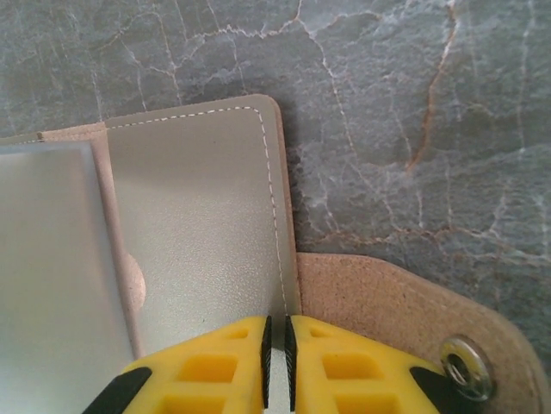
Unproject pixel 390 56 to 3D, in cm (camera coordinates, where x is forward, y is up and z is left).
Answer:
(7.1, 3.1, -2.4)

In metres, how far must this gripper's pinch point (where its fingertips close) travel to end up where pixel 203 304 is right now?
0.03

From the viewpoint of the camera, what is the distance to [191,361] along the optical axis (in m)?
0.07

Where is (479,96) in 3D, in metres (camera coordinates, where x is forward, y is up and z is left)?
(0.065, 0.021, -0.039)

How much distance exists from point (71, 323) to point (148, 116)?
8.9 centimetres

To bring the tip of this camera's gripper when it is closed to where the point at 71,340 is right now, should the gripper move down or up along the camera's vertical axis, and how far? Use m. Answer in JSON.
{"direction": "down", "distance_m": 0.018}

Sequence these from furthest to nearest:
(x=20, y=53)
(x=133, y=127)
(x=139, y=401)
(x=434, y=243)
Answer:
(x=20, y=53) > (x=133, y=127) > (x=434, y=243) > (x=139, y=401)

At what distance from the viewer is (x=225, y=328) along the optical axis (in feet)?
0.27

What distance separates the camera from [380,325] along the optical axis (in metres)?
0.08

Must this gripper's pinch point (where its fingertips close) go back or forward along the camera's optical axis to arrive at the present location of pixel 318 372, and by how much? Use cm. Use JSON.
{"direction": "back", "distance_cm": 3.1}

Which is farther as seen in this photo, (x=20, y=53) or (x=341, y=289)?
(x=20, y=53)

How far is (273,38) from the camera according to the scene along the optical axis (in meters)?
0.08

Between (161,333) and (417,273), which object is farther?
(161,333)

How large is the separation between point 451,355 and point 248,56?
8.6 cm

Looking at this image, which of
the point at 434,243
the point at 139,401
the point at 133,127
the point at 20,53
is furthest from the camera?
the point at 20,53

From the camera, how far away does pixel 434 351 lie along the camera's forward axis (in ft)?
0.25

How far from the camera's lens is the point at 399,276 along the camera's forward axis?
0.08 m

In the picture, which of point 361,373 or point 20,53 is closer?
point 361,373

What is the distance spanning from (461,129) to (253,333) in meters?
0.06

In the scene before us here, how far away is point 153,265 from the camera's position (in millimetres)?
107

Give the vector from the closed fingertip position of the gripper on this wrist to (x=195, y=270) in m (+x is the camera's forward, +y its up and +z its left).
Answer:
(0.006, 0.016, 0.025)

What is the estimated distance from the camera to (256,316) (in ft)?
0.29

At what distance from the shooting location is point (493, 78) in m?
0.06

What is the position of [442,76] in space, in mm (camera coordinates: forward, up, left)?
(68, 26, -33)

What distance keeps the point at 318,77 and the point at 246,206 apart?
0.04m

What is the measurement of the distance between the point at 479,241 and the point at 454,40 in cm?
4.1

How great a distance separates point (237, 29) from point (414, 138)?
0.170ft
